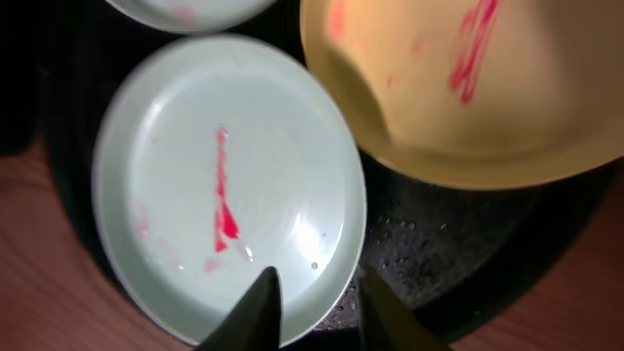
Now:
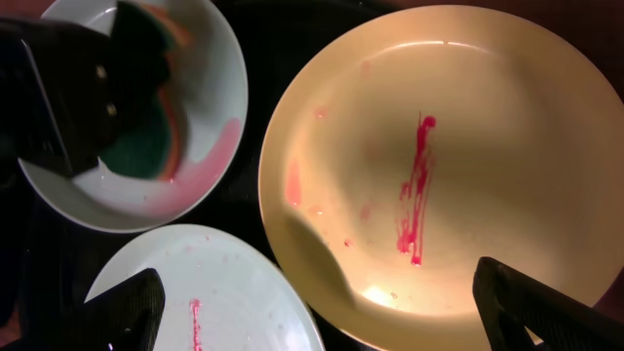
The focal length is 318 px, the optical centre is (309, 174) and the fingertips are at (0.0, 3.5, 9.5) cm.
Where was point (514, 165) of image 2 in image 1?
out of view
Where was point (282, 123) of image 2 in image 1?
out of view
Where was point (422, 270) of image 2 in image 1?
[471, 108]
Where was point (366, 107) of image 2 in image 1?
out of view
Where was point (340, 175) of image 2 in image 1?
[394, 3]
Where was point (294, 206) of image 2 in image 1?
[337, 38]
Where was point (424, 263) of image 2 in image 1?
[475, 100]
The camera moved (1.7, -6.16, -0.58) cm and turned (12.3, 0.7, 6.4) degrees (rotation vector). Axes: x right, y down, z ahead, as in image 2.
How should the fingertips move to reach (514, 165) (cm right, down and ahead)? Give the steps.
Match in image 1: out of view, so can't triangulate
Depth ≈ 16.4 cm
Right of the camera = (x - centre x) * depth / focal length = (514 - 309) * 16.4 / 318 = 10.6 cm
Down from the camera = (y - centre y) * depth / focal length = (165 - 174) * 16.4 / 318 = -0.5 cm
From the fingertips = (right, down, depth) - fingertips = (10.6, -0.5, 16.4) - (0.0, 3.5, 9.5) = (10.6, -4.0, 6.9) cm
Between the fingers? no
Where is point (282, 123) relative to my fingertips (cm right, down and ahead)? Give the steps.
Match in image 1: out of view, so can't triangulate
Depth ≈ 20.3 cm
Right of the camera = (x - centre x) * depth / focal length = (282 - 309) * 20.3 / 318 = -1.7 cm
Down from the camera = (y - centre y) * depth / focal length = (123 - 174) * 20.3 / 318 = -3.3 cm
From the fingertips = (right, down, depth) - fingertips = (-1.7, -3.3, 20.3) - (0.0, 3.5, 9.5) = (-1.7, -6.8, 10.8) cm
Between the fingers? no
